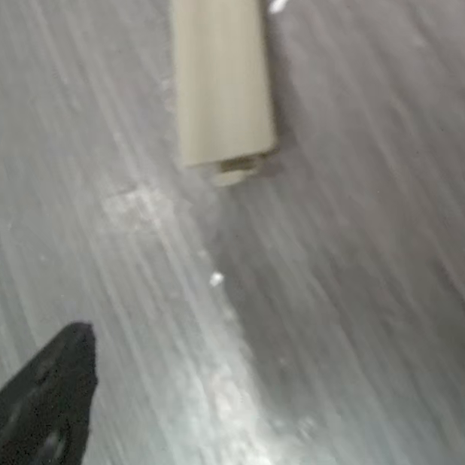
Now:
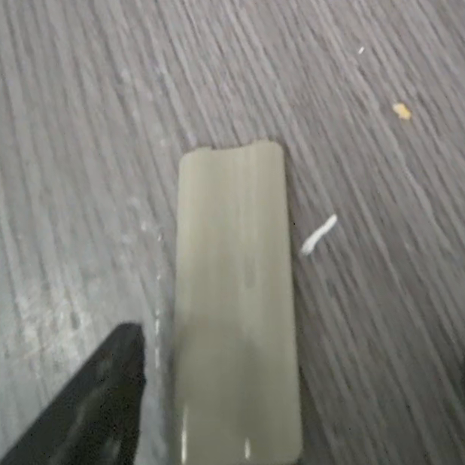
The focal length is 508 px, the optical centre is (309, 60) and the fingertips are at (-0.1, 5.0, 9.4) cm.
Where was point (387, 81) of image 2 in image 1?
out of view
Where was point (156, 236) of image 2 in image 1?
[158, 19]
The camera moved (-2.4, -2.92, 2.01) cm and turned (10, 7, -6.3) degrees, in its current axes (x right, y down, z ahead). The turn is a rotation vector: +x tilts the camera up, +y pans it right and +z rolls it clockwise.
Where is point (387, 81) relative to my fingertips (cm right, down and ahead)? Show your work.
Same point in image 1: out of view, so can't triangulate
Estimated depth ≈ 11.8 cm
Right of the camera = (x − centre x) × depth / focal length = (387 − 309) × 11.8 / 508 = 1.8 cm
Down from the camera = (y − centre y) × depth / focal length = (81 − 60) × 11.8 / 508 = 0.5 cm
Offset = (right, down, depth) − fingertips = (1.8, 0.5, 11.8) − (-0.1, 5.0, 9.4) = (1.9, -4.5, 2.4) cm
If I closed now, would that point be between the fingertips? no
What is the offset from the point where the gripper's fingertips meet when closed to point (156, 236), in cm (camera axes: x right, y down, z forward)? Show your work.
Same point in image 1: (158, 19)
Lens distortion: small, but non-square pixels can throw off triangulation
Estimated depth ≈ 11.4 cm
Right of the camera ≈ -3.4 cm
Down from the camera ≈ 3.7 cm
Offset = (right, down, depth) − fingertips = (-3.4, 3.7, 11.4) − (-0.1, 5.0, 9.4) = (-3.3, -1.3, 2.0) cm
If I closed now, would that point be between the fingertips? no
